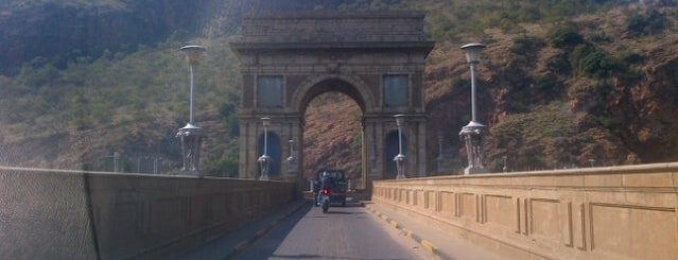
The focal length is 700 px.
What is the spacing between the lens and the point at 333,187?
40344 mm

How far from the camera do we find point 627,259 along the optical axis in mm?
7844

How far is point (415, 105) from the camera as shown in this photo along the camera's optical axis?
55.5 meters

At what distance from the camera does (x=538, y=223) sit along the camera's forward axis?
11.1 meters

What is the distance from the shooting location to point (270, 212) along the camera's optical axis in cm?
3148

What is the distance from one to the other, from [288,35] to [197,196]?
41131mm

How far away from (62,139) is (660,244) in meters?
48.5

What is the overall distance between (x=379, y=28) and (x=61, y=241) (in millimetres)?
48802

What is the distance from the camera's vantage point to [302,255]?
14586 mm

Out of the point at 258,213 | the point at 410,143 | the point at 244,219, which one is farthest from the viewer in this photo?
the point at 410,143

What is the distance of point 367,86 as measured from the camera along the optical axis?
55906 mm

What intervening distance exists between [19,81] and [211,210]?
53224 millimetres

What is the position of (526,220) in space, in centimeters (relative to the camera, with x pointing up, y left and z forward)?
(-149, -311, 1164)

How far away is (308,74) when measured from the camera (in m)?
56.1

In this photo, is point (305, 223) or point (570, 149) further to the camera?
point (570, 149)

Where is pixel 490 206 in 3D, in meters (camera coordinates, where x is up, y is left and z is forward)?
(-1.53, -3.04, 14.09)

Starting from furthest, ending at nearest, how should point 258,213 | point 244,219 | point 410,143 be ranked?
point 410,143, point 258,213, point 244,219

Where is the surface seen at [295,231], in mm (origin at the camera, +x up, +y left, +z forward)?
(-3131, 1337, 21641)

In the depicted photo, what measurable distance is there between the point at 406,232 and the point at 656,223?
515 inches

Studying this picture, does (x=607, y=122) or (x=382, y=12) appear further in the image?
(x=607, y=122)

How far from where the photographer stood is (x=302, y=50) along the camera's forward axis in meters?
55.4

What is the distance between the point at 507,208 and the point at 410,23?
4388 cm
